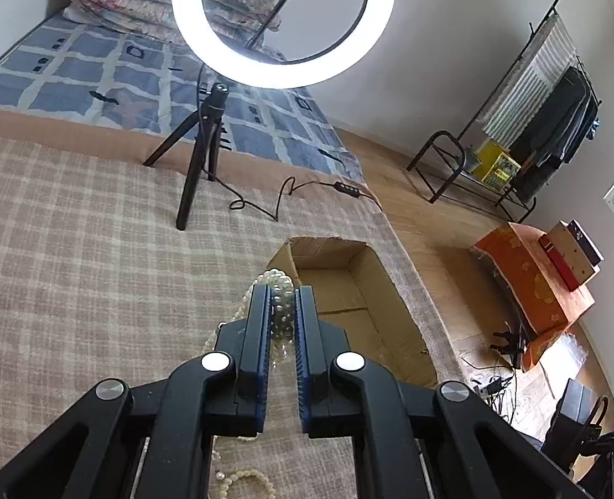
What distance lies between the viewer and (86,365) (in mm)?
276

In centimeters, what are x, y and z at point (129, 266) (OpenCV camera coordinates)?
(-21.5, 2.6, 37.6)

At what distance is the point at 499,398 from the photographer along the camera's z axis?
1108 mm

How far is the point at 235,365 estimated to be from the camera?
8.2 centimetres

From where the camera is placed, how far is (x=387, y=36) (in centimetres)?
160.7

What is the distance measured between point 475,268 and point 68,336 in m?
1.890

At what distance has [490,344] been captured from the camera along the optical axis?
133.8 centimetres

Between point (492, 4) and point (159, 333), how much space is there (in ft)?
7.993

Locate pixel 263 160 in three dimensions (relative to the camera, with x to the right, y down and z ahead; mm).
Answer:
(-89, -184, 684)

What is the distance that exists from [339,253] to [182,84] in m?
0.611

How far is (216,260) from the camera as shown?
457mm

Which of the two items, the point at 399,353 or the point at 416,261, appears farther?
the point at 416,261

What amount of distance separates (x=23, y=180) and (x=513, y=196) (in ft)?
11.145

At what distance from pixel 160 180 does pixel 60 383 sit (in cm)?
34.8

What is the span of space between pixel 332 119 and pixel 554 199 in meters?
2.333

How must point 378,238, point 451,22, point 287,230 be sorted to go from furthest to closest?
point 451,22, point 378,238, point 287,230

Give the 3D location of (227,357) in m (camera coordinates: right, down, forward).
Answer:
(-0.020, 0.028, 0.083)

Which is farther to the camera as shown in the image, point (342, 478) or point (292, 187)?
point (292, 187)

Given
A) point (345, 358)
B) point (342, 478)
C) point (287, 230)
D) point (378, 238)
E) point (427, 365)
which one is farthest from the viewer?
point (378, 238)

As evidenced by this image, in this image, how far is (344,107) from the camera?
1931 mm

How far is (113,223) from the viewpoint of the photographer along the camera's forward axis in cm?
39.7

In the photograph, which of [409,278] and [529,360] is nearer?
[409,278]

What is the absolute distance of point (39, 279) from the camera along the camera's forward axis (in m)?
0.292
